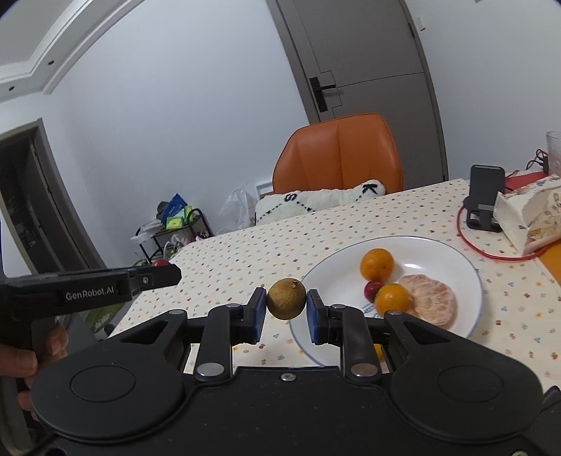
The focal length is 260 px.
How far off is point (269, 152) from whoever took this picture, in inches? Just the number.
69

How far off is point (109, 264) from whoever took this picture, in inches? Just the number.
95

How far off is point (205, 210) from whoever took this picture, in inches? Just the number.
80

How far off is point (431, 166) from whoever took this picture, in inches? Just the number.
63

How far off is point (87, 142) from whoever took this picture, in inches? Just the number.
73

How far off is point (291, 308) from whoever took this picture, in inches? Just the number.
5

